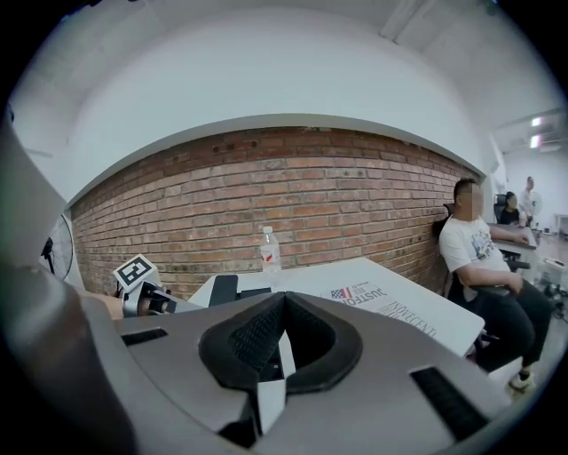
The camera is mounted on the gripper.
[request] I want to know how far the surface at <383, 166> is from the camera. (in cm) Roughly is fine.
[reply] ~64 centimeters
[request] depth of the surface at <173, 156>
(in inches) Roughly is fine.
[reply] ~22 inches
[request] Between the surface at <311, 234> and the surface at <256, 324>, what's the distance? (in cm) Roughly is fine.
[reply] ~60 centimeters
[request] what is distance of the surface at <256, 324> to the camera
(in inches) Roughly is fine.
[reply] ~3 inches
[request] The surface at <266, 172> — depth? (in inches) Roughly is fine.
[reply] ~24 inches
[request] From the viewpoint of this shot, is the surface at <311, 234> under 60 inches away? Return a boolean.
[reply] True
